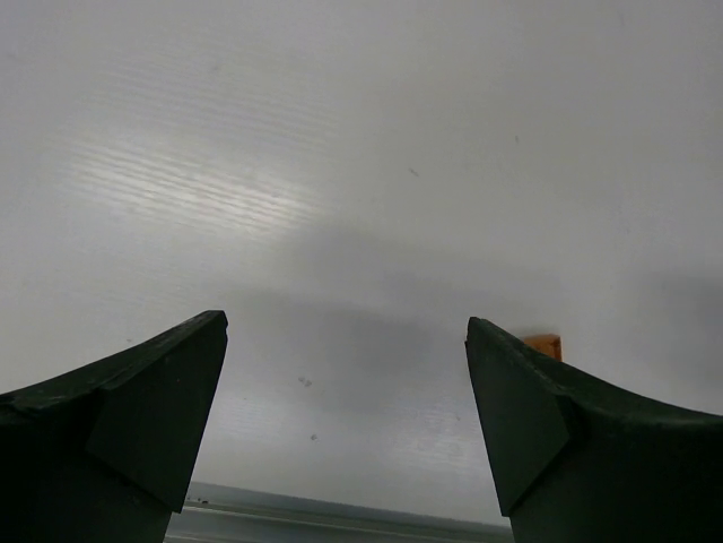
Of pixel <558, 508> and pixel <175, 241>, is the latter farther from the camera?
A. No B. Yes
B
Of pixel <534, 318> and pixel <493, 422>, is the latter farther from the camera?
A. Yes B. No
B
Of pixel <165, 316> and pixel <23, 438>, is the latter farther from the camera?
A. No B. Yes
A
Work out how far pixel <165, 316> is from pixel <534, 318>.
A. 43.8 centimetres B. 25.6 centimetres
B
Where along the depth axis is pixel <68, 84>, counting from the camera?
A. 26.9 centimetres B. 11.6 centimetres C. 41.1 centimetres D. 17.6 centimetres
A
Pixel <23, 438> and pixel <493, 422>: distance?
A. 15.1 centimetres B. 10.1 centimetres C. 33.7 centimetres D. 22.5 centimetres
B
